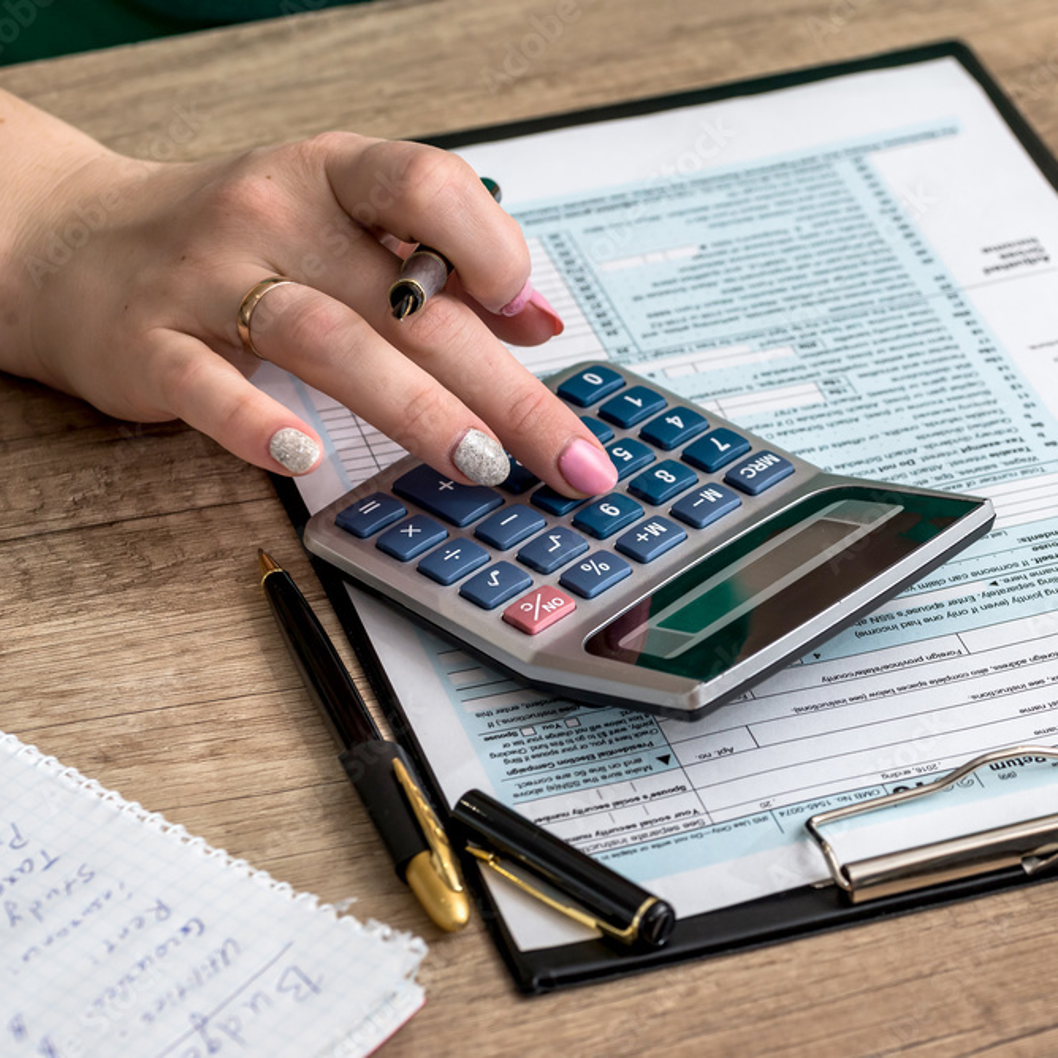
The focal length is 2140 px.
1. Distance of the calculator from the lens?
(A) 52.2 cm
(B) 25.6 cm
(A)
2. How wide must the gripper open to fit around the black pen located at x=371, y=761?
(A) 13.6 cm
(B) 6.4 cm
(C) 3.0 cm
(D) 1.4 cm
(D)
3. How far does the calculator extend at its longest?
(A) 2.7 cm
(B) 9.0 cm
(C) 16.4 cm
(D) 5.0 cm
(C)
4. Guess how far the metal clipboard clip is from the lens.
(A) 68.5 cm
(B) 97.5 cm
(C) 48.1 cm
(C)
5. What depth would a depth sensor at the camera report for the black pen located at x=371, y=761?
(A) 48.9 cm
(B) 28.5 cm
(A)
